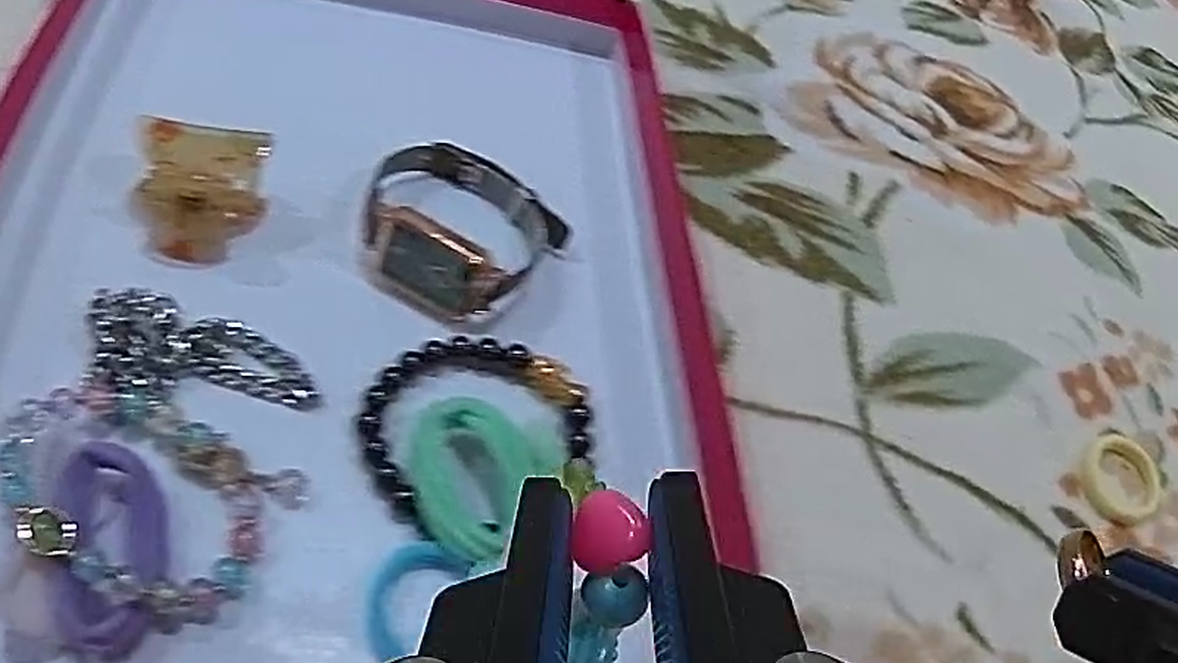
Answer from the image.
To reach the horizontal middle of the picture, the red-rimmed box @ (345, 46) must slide right.
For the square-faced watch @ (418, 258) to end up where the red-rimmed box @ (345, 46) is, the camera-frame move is 4.4 centimetres left, 8.0 centimetres up and 6.7 centimetres forward.
